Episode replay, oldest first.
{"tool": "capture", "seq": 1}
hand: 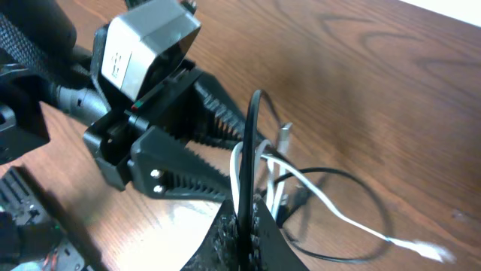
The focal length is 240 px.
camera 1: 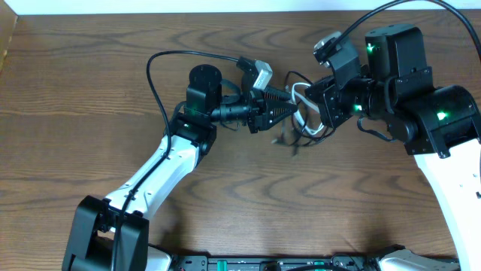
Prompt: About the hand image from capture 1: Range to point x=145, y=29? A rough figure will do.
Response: roughly 107 millimeters

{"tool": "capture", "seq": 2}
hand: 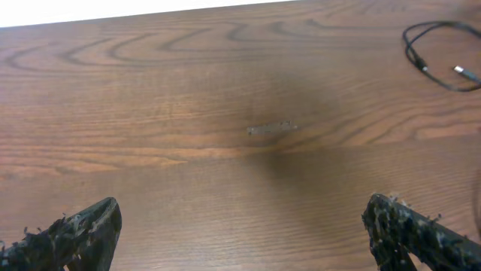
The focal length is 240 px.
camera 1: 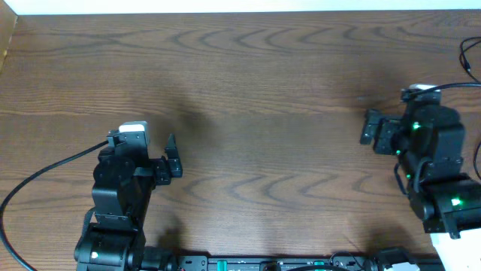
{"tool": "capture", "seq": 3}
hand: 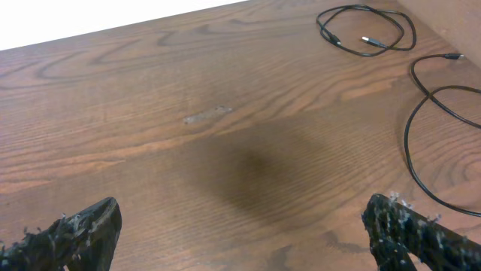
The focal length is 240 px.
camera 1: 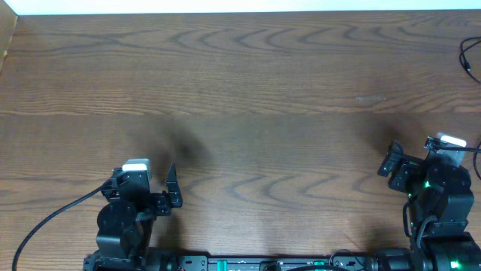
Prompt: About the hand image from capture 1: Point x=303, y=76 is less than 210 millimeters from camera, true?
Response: no

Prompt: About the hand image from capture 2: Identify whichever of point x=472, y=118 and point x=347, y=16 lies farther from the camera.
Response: point x=347, y=16

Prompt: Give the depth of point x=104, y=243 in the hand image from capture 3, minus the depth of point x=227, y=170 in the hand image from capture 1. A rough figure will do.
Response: -357 millimeters

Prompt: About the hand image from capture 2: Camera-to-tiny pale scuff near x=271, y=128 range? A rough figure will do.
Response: roughly 399 millimeters

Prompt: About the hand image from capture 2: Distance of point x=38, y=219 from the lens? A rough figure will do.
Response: roughly 349 millimeters

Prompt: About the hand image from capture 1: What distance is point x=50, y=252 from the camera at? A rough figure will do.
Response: roughly 438 millimeters

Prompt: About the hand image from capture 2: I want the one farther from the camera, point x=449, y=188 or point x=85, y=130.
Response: point x=85, y=130

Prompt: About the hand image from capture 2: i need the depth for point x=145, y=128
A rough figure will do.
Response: roughly 406 millimeters

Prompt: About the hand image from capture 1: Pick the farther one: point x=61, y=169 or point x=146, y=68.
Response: point x=61, y=169

